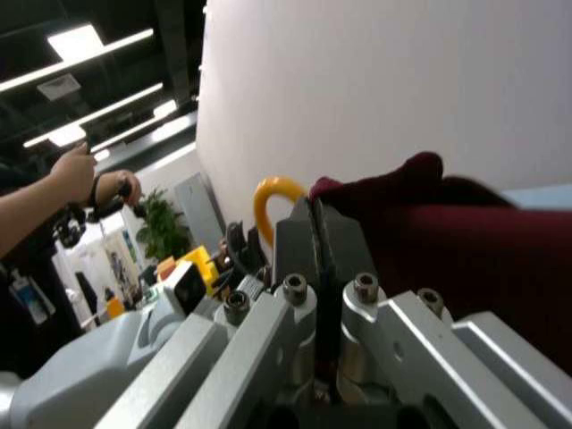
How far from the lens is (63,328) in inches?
34.66

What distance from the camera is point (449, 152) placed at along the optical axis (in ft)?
2.41

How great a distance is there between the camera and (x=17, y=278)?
2.677 feet

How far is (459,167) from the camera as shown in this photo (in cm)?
73.2
